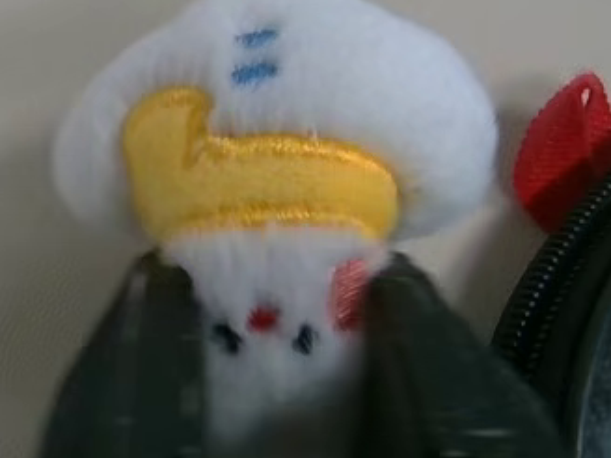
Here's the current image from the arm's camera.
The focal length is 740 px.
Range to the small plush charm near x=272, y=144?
Looks like 8.3 centimeters.

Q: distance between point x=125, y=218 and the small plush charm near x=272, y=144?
About 2.5 centimeters.

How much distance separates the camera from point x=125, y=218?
Looks like 9.5 centimeters.

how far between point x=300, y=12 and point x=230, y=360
Roughly 4.4 centimeters in a straight line.

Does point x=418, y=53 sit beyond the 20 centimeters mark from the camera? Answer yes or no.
No.

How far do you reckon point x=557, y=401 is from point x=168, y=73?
I'd say 7.4 centimeters.

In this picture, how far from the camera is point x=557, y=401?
11.4 centimeters or so.

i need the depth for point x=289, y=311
Maybe 7.8 centimeters.

